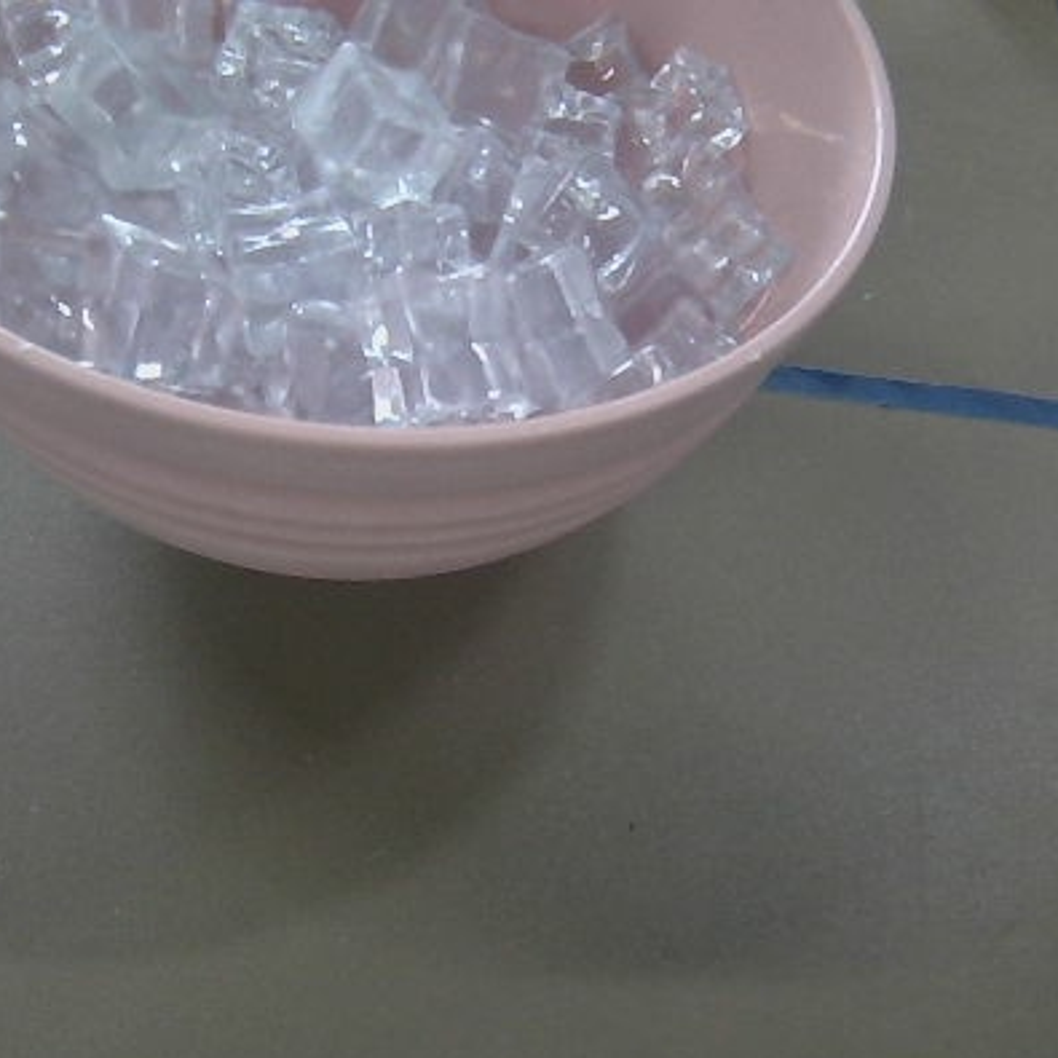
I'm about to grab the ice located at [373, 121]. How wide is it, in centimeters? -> about 3cm
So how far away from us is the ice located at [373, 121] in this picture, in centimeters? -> about 25cm
